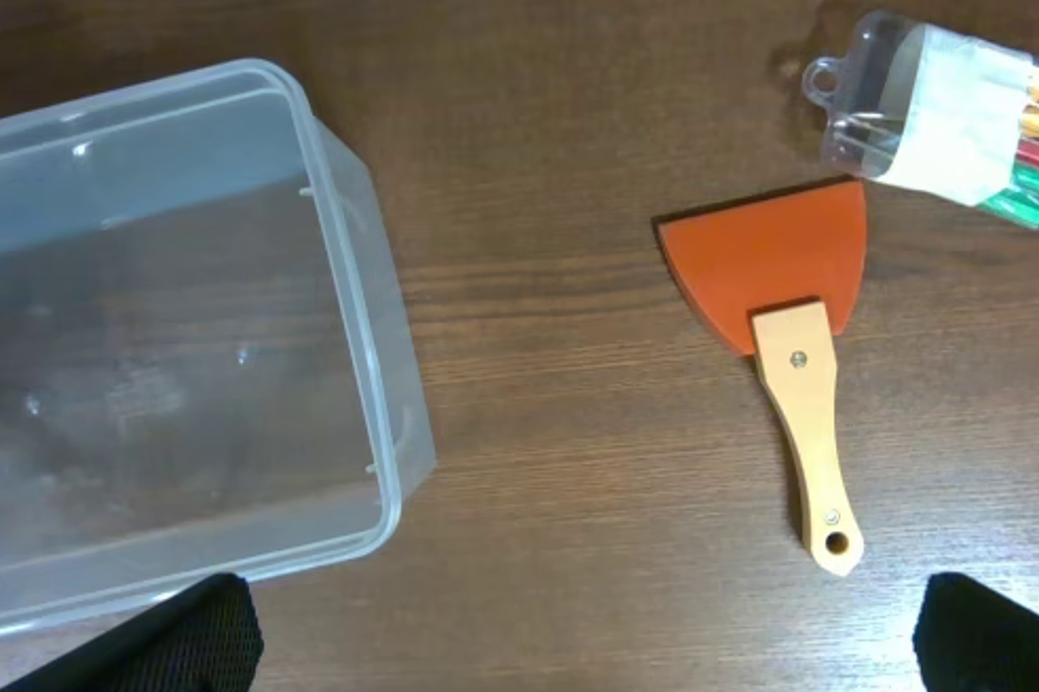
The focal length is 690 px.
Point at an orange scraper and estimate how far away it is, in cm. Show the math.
Location: (767, 254)
Endpoints: (758, 202), (839, 575)
Size in the image = √((839 − 758)² + (575 − 202)²) = 382 px
Actual size ≈ 18.1 cm
Depth = focal length × actual size ÷ size in the image = 690 × 18.1 ÷ 382 = 32.7 cm
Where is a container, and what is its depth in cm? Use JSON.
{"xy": [167, 412], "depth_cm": 35.5}
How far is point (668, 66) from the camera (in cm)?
33.6
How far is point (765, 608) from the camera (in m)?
0.341
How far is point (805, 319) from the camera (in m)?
0.320
